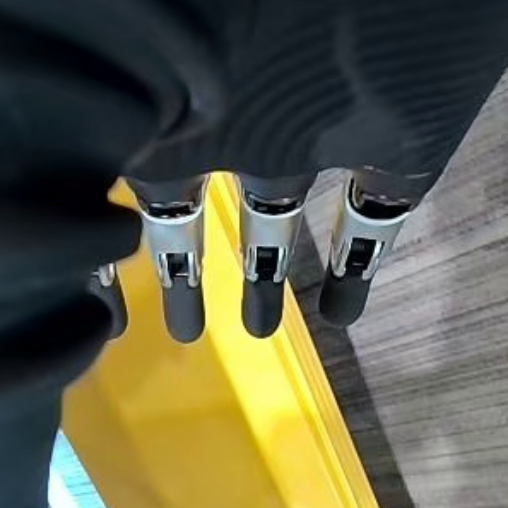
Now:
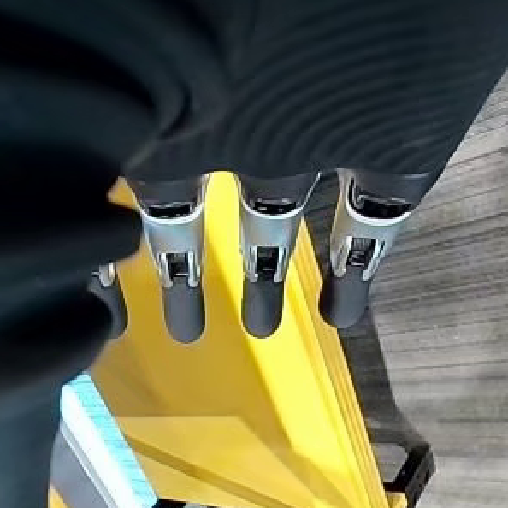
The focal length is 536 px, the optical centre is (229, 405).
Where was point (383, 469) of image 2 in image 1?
out of view
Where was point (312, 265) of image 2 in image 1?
[313, 358]
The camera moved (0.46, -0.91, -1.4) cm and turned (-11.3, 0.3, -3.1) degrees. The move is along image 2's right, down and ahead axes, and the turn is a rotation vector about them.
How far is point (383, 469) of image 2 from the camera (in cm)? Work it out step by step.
In image 1: out of view, so can't triangulate
Estimated depth ≈ 86.0 cm
